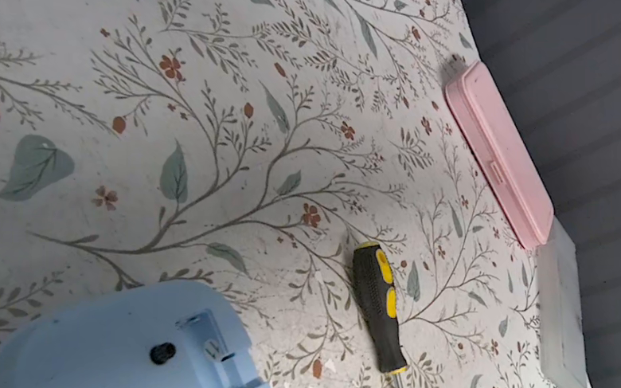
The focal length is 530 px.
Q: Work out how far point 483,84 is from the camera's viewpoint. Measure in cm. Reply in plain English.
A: The depth is 57.7 centimetres.
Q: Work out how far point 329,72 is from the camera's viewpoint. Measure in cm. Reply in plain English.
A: The depth is 42.7 centimetres.
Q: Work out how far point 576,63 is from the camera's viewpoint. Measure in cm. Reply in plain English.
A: The depth is 64.7 centimetres.
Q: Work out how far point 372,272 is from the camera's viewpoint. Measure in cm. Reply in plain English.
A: The depth is 34.3 centimetres.
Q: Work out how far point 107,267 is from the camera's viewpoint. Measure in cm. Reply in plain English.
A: The depth is 25.6 centimetres.
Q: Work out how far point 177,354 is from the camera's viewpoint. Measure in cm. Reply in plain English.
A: The depth is 21.6 centimetres.
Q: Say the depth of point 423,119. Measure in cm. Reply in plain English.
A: I'd say 51.2 centimetres.
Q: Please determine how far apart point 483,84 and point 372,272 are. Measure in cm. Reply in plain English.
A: About 31.9 centimetres.
